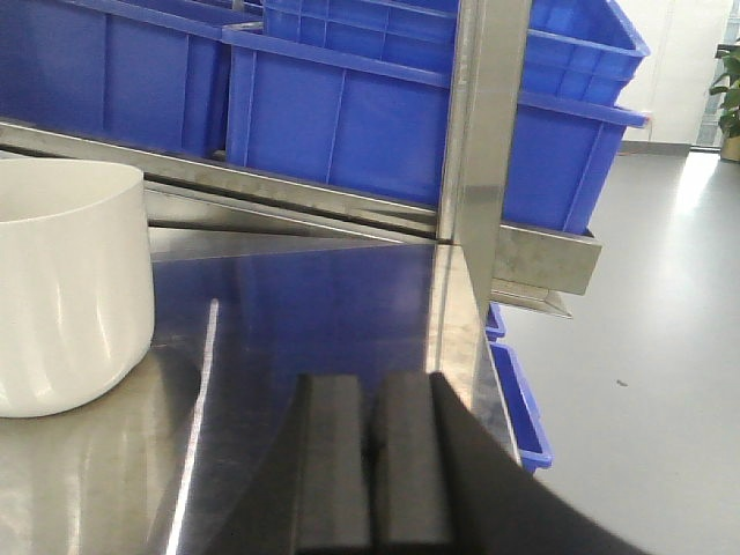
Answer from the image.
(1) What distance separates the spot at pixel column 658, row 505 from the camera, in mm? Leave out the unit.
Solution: 1394
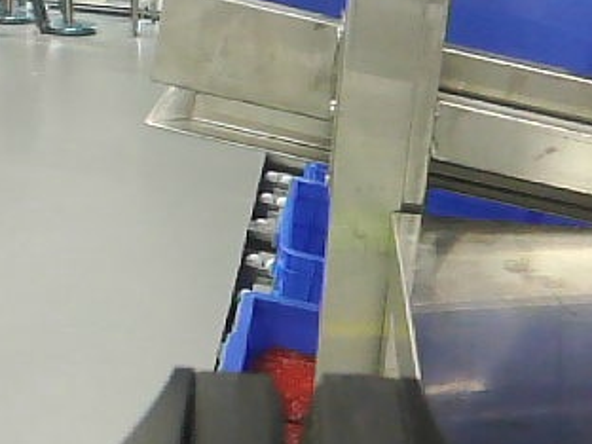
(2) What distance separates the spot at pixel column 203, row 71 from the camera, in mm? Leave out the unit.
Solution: 640
